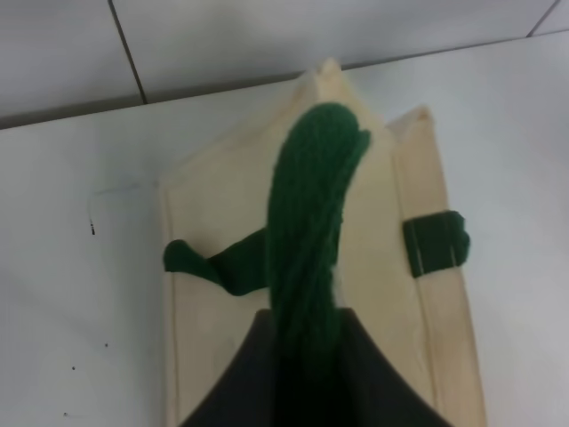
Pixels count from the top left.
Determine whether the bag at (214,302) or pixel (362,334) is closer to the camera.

pixel (362,334)

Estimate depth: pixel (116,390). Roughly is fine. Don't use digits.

forty-five centimetres

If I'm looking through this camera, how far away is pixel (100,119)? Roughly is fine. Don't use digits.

fifty-one centimetres

